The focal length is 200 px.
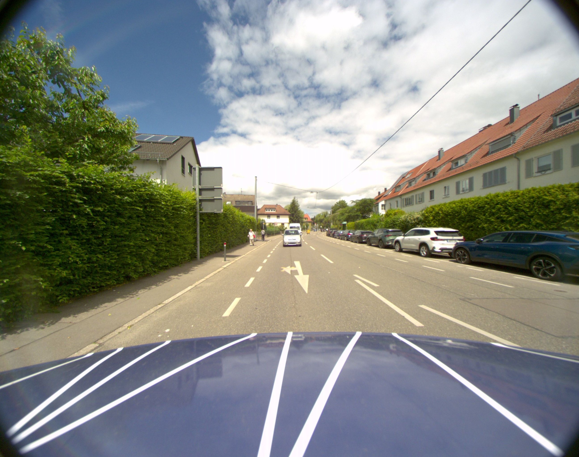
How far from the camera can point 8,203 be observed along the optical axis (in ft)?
10.1

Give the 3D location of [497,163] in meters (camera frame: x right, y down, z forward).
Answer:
(19.41, -6.36, 19.09)

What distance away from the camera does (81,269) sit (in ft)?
14.2

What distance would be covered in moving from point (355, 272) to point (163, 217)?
279 inches

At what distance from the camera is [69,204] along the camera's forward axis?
12.4ft

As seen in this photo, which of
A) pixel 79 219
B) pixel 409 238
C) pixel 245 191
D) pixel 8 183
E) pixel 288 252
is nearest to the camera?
pixel 8 183

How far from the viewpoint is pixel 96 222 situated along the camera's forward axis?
456 centimetres

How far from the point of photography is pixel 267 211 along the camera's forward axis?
73899 millimetres

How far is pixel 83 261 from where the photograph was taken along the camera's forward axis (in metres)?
4.34

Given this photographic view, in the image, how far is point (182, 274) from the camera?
7573 mm

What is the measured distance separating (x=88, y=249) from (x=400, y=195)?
136 feet

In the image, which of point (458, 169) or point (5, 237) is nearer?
point (5, 237)

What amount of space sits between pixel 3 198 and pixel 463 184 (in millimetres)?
31778

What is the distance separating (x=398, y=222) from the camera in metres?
20.5

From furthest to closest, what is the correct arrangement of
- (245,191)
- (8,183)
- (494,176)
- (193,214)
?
1. (245,191)
2. (494,176)
3. (193,214)
4. (8,183)

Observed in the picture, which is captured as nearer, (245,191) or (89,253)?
(89,253)

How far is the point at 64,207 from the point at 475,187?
98.3 feet

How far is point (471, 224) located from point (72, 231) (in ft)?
57.8

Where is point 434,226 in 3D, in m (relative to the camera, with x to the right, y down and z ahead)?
(11.02, -0.33, 15.53)

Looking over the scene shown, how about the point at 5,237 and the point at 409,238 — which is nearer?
the point at 5,237

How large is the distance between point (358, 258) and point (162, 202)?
371 inches

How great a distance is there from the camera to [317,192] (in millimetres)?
30235

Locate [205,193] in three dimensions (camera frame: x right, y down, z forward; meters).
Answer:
(-4.17, -1.85, 10.01)
